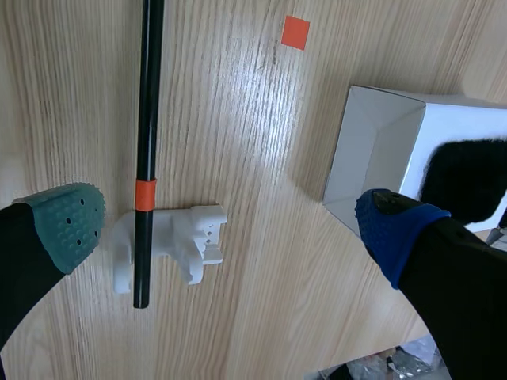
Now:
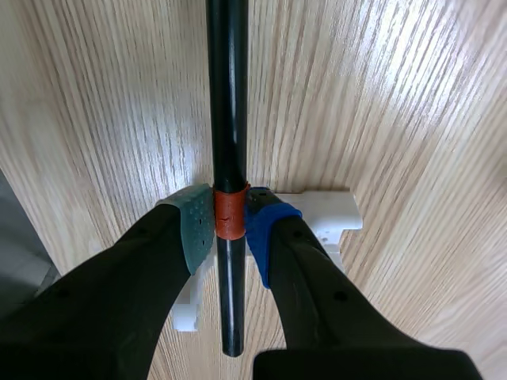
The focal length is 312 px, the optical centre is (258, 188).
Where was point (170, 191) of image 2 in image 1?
hidden
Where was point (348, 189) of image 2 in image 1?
[218, 203]
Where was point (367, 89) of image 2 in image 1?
[219, 143]
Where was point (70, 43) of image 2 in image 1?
[43, 119]
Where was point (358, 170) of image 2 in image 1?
[222, 191]
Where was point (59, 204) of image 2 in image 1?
hidden
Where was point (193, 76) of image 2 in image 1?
[120, 138]
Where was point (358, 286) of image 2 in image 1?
[239, 280]
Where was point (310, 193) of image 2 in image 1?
[195, 207]
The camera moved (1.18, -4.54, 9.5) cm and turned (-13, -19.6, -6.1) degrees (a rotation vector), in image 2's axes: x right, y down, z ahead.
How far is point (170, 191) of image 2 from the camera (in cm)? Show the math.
In image 1: hidden, so can't triangulate
Estimated depth ≈ 16.0 cm
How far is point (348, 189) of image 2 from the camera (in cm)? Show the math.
In image 1: (218, 203)
Lens distortion: small
Corrected for the turn = (218, 203) rotated by (13, 19.6, 6.1) degrees = (329, 132)
Shift in y = 132 - 189 = -57 px
Pixels from centre = 132 - 188 = -56 px
Depth = (focal length * move down - pixels from centre * move ahead) / shift = (312 * (-4.54) - (-56) * 9.5) / (-57) = (-1416.48 - (-532)) / (-57) = -884.48 / (-57) = 15.5 cm
